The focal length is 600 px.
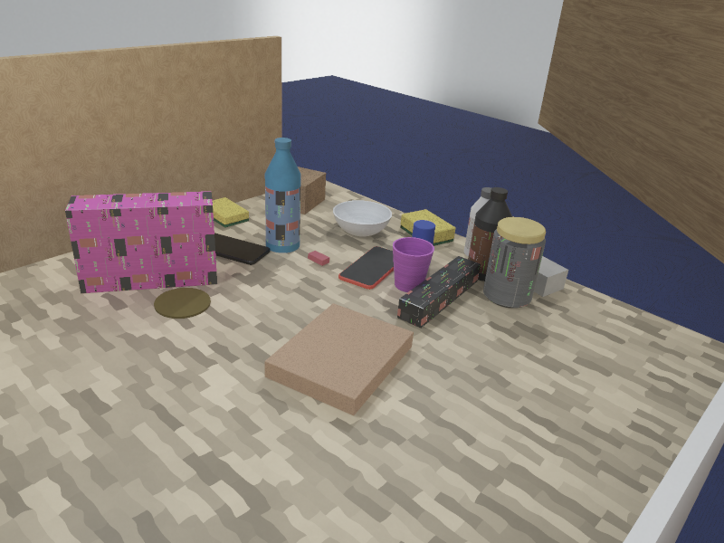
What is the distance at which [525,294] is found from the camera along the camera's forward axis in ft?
3.431

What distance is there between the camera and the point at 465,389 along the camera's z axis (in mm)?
860

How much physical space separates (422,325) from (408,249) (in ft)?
0.580

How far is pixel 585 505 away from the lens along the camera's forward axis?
694mm

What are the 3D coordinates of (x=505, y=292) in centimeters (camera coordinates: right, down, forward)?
(24.9, 3.7, 104.3)

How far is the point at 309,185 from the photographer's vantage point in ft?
4.397

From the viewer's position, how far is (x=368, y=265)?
45.17 inches

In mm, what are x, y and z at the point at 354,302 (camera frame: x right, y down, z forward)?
(-13, 54, 1044)

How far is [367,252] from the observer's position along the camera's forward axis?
46.96 inches

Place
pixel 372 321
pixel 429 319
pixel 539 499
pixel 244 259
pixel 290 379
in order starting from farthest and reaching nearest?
pixel 244 259 → pixel 429 319 → pixel 372 321 → pixel 290 379 → pixel 539 499

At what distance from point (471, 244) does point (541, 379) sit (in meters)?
0.327

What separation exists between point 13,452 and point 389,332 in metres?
0.514

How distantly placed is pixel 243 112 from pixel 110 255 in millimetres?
647

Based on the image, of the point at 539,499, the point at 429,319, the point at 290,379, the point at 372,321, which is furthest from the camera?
the point at 429,319

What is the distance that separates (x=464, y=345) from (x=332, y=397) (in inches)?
10.18

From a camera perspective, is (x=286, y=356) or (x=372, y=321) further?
(x=372, y=321)

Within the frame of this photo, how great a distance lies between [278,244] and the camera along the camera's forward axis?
117.8cm

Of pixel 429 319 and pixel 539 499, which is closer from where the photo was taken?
pixel 539 499

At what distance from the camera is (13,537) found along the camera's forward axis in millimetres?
611

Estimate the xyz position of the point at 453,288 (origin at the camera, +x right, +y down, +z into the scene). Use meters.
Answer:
(0.160, 0.029, 1.047)

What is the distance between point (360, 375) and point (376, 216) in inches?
22.10

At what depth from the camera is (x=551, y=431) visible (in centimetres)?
79.7

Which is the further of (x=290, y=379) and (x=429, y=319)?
(x=429, y=319)
